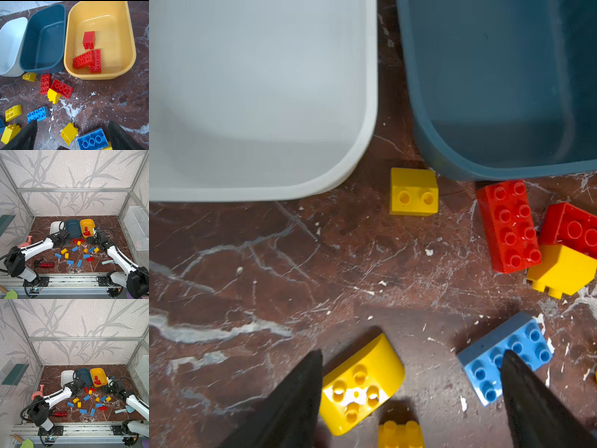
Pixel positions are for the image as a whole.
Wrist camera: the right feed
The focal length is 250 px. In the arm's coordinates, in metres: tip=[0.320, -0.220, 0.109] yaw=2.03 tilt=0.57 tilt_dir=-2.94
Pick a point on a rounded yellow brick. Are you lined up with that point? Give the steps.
Rounded yellow brick: at (360, 383)
Spot straight below the gripper: (387, 305)
Error right in the image ≈ -0.019 m
Error up in the image ≈ -0.042 m
Image right, in the arm's axes = (cos(yaw), sin(yaw)) = (cos(2.03), sin(2.03)) = (-0.443, 0.896)
Image up, in the arm's axes = (-sin(yaw), cos(yaw)) = (-0.896, -0.443)
Move = error right * image right + error up * image up = -0.019 * (-0.443, 0.896) + (-0.042) * (-0.896, -0.443) = (0.046, 0.002) m
Target = tip + move = (0.320, -0.220) + (0.046, 0.002) = (0.366, -0.218) m
Length of the move = sqrt(0.046^2 + 0.002^2) = 0.046 m
Lined up (within 0.02 m)? 0.046 >= 0.02, so no
